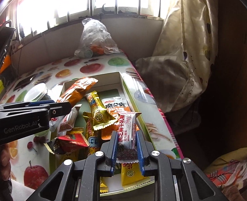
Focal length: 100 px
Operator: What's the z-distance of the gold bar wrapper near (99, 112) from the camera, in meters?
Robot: 0.151 m
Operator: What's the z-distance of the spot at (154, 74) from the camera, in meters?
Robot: 0.538 m
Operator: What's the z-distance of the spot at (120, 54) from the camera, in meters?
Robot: 0.466 m
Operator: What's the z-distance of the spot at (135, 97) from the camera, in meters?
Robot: 0.240 m
